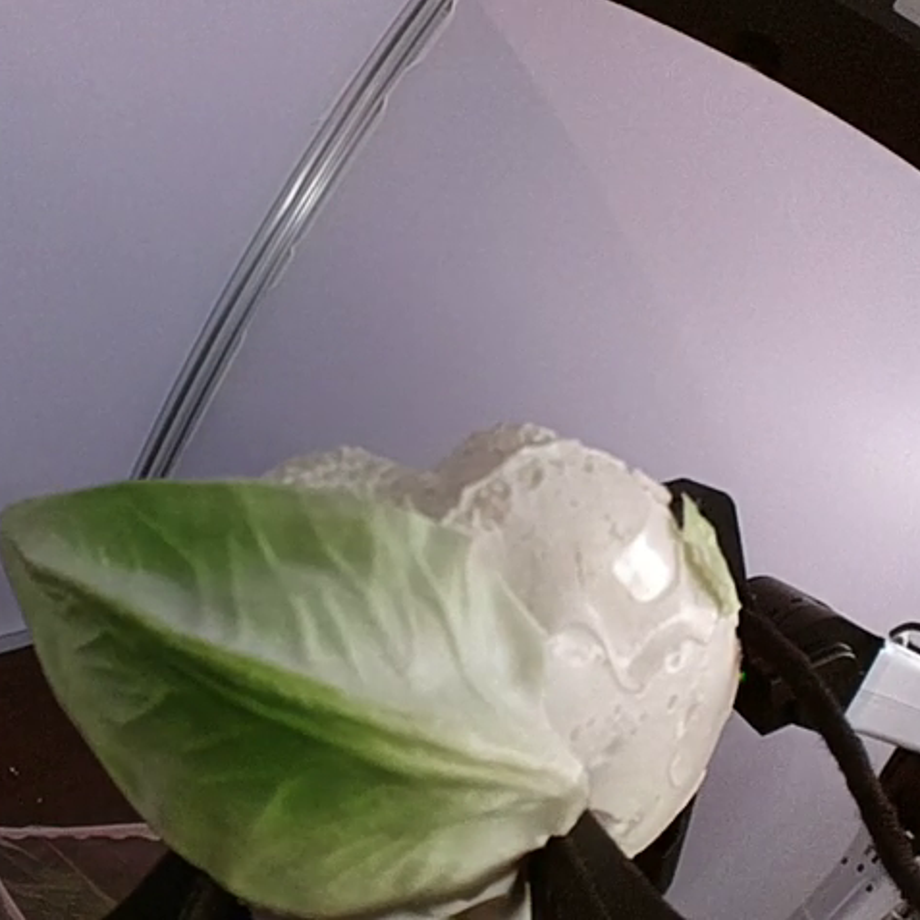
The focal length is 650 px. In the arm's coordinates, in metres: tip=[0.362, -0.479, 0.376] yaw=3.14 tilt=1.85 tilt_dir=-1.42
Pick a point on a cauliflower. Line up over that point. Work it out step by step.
Cauliflower: at (566, 614)
Going straight down, the gripper lands at: (395, 811)
Offset right in the image ≈ 0.003 m
Offset up in the image ≈ -0.005 m (as if seen from straight overhead; perspective puts the point's pixel above the landing spot)
Image right, in the arm's axes = (cos(yaw), sin(yaw)) = (cos(3.14), sin(3.14)) = (-1.000, 0.002)
Image up, in the arm's axes = (-sin(yaw), cos(yaw)) = (-0.002, -1.000)
Move = offset right * image right + offset up * image up = 0.003 * (-1.000, 0.002) + (-0.005) * (-0.002, -1.000) = (-0.003, 0.005) m
Target = tip + move = (0.362, -0.479) + (-0.003, 0.005) = (0.359, -0.474) m
Length of the move = sqrt((-0.003)^2 + 0.005^2) = 0.006 m
Lined up before the move (within 0.02 m)? 0.006 < 0.02, so yes
